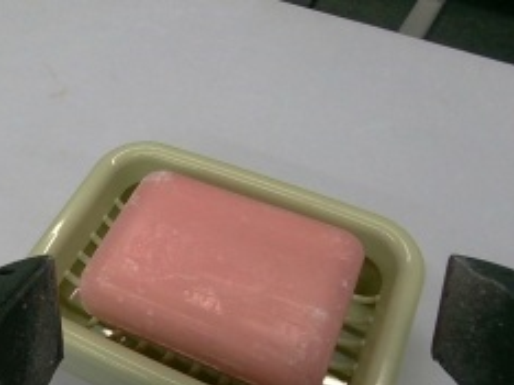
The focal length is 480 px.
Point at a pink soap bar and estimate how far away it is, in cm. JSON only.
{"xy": [220, 273], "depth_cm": 14.0}
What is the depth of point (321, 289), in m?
0.137
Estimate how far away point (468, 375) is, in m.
0.088
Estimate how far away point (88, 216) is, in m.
0.174
